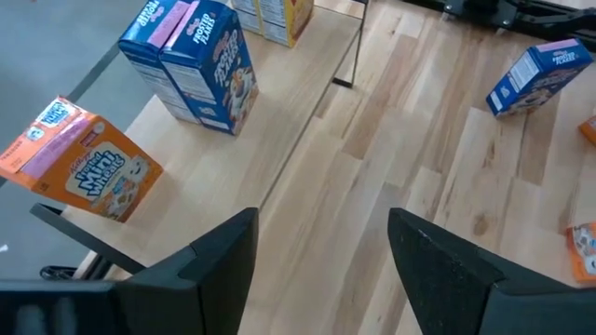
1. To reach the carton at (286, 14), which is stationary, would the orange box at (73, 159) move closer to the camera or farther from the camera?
Farther.
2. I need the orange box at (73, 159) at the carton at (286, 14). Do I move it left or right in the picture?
Right.
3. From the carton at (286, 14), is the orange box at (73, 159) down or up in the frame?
Down.
